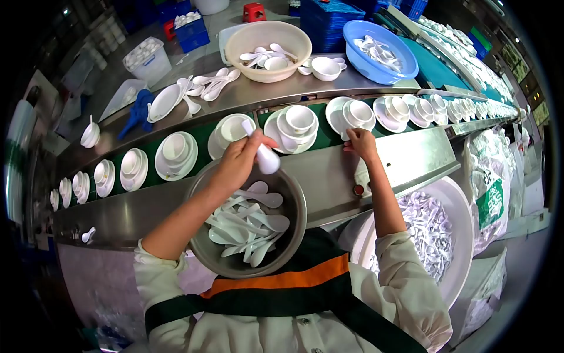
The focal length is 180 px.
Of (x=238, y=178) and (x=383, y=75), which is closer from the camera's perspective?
(x=238, y=178)

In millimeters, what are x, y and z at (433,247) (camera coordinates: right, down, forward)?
(869, 456, 673)

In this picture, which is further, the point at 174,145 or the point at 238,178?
the point at 174,145

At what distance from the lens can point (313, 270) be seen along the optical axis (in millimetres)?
258

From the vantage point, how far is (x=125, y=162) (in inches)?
17.11

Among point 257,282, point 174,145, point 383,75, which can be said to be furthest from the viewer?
point 383,75

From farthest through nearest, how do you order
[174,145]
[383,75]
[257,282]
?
[383,75], [174,145], [257,282]

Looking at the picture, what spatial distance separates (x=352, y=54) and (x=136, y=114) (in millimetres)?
839

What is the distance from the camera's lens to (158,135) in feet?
1.66

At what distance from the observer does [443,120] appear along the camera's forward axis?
56.2 centimetres

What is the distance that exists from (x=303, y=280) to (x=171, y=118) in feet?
1.93

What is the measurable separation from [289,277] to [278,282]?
0.069 ft

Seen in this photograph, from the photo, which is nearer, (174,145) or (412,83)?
(174,145)

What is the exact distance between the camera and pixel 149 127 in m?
0.51

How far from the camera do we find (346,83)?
0.58m

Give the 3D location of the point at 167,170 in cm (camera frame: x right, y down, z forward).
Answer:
(-33.6, 1.2, 46.3)

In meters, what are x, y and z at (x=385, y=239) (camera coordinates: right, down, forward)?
(0.230, 0.159, 0.326)

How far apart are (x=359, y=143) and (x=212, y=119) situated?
45.4 centimetres

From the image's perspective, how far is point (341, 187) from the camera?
1.503 feet

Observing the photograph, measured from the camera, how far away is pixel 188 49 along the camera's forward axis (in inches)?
71.68

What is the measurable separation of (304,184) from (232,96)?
1.240 ft

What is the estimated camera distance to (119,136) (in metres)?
0.50

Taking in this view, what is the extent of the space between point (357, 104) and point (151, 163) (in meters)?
0.69
